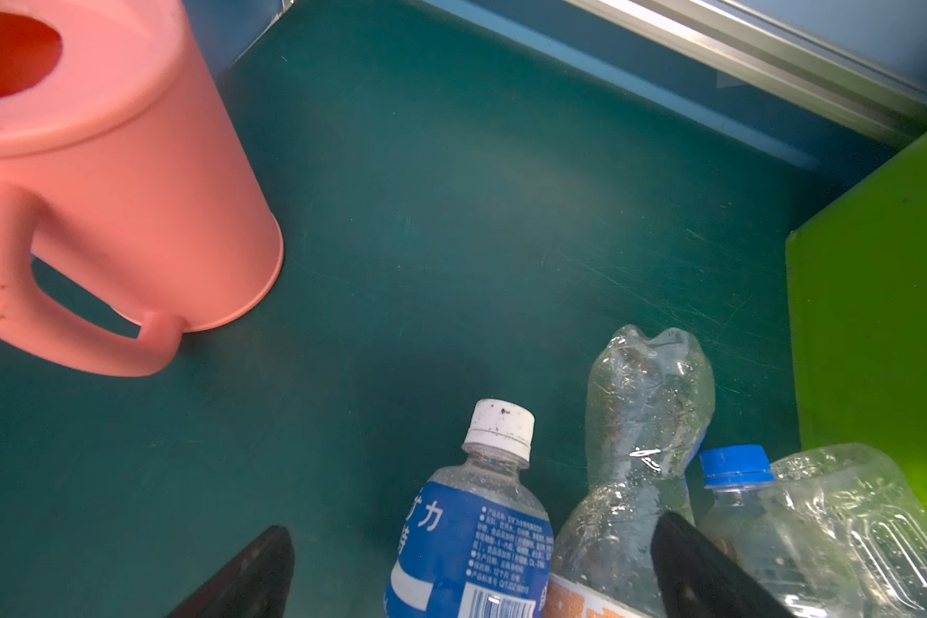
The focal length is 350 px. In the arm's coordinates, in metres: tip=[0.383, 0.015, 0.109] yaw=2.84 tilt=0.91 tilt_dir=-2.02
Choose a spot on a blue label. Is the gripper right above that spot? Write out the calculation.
Blue label: at (471, 568)
Spot straight below the gripper: (442, 522)
Gap right in the image ≈ 0.010 m
Gap up in the image ≈ -0.013 m
Image right, in the arm's axes = (cos(yaw), sin(yaw)) = (cos(2.84), sin(2.84)) = (-0.955, 0.297)
Image up, in the arm's axes = (-sin(yaw), cos(yaw)) = (-0.297, -0.955)
Move = gap right × image right + gap up × image up = 0.010 × (-0.955, 0.297) + (-0.013) × (-0.297, -0.955) = (-0.006, 0.015) m
Goal = tip + move = (0.383, 0.015) + (-0.006, 0.015) = (0.377, 0.030) m
Length of the move = √((-0.006)² + 0.015²) = 0.016 m
Lined up (within 0.02 m)? 0.016 < 0.02, so yes
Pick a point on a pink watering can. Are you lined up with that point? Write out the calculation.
Pink watering can: at (111, 184)
Spot straight below the gripper: (442, 522)
Gap right in the image ≈ -0.111 m
Gap up in the image ≈ 0.090 m
Image right, in the arm's axes = (cos(yaw), sin(yaw)) = (cos(2.84), sin(2.84)) = (-0.955, 0.297)
Image up, in the arm's axes = (-sin(yaw), cos(yaw)) = (-0.297, -0.955)
Move = gap right × image right + gap up × image up = -0.111 × (-0.955, 0.297) + 0.090 × (-0.297, -0.955) = (0.079, -0.119) m
Goal = tip + move = (0.383, 0.015) + (0.079, -0.119) = (0.462, -0.104) m
Length of the move = √(0.079² + (-0.119)²) = 0.143 m
Lined up (within 0.02 m)? 0.143 ≥ 0.02, so no
